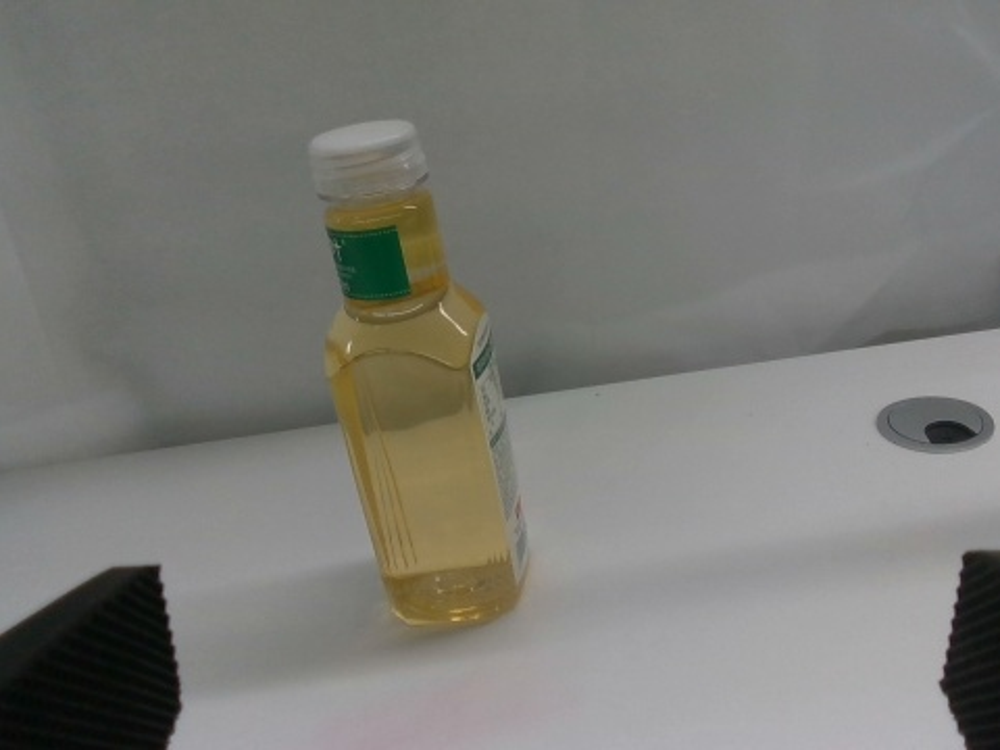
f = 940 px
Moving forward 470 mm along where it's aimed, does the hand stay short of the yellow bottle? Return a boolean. false
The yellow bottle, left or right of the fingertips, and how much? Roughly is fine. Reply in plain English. Should be 46 mm left.
